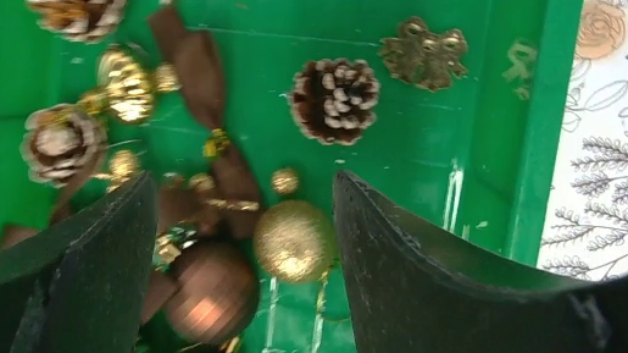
Operator: Scanning this photo from bottom to top, which of the frosted pine cone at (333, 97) or the gold ball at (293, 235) do you reach last? Answer in JSON.
Robot: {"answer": "the frosted pine cone"}
Operator: A caption banner slides in from one edge of the photo. From which edge, bottom or top, must it come to cover the gold ball before the frosted pine cone? Answer in JSON.
Robot: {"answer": "bottom"}
